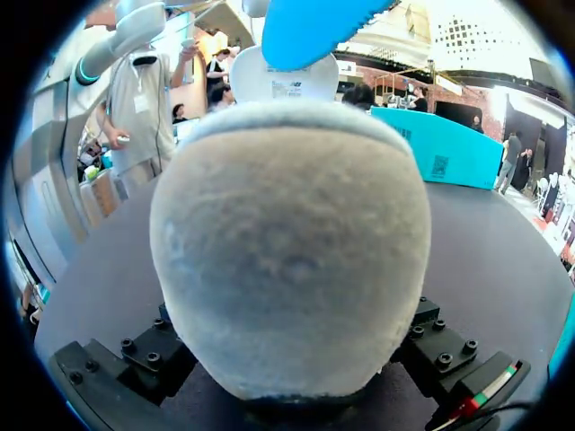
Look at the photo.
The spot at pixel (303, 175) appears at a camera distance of 3.8 centimeters.
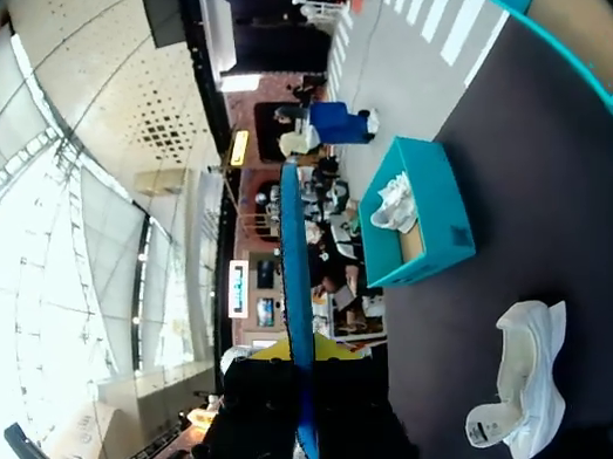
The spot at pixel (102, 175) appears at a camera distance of 423.5 centimeters.
